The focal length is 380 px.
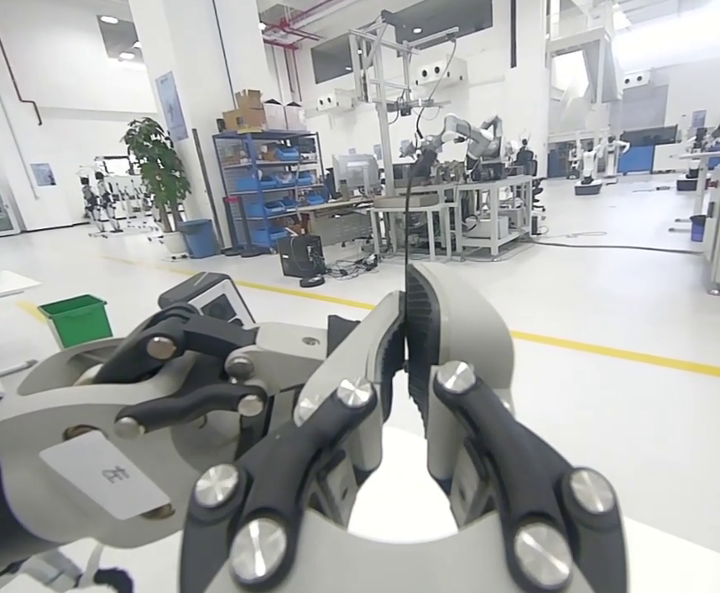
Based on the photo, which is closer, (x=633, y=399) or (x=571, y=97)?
(x=633, y=399)

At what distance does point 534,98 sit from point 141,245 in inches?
263.55

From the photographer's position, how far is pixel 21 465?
0.142 m

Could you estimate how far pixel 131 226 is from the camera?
661.3cm

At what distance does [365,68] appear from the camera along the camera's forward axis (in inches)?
155.41

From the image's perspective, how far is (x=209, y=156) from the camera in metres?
4.499

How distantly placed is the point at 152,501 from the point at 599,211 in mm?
6436

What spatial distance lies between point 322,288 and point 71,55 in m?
6.453

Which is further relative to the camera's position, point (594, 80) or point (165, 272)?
point (594, 80)

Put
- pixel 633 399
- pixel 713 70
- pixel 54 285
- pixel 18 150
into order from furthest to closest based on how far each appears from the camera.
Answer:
pixel 18 150, pixel 713 70, pixel 54 285, pixel 633 399

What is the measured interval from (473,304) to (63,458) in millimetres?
145

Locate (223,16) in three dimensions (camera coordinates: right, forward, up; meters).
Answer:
(-1.445, 4.223, 3.063)

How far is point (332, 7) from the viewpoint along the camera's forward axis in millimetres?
6517

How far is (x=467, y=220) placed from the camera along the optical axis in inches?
156.71

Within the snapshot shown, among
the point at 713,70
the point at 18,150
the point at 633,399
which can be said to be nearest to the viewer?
the point at 633,399

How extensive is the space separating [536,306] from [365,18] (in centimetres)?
647.7

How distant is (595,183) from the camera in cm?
601.9

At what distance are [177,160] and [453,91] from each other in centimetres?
457.0

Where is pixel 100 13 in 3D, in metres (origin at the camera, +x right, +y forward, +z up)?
(-4.147, 6.560, 4.629)

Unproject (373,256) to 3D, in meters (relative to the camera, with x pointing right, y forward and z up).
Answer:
(0.177, 4.046, 0.437)

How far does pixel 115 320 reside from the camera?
326.8cm

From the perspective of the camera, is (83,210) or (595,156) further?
(83,210)

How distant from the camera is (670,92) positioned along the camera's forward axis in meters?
5.568
